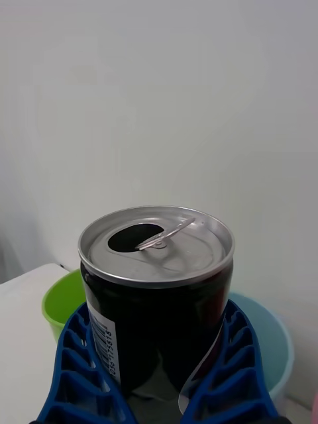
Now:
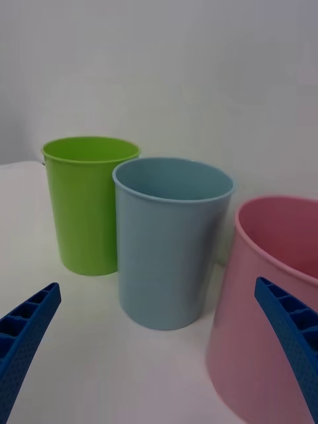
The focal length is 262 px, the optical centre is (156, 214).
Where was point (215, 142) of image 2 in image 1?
[243, 248]
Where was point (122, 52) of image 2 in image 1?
[122, 161]
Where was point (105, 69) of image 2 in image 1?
[108, 177]
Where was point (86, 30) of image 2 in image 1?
[85, 144]
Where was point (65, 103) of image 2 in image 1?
[74, 209]
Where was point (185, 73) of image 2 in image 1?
[193, 178]
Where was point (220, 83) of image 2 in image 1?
[236, 187]
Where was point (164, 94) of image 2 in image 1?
[174, 199]
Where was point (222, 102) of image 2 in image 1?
[243, 206]
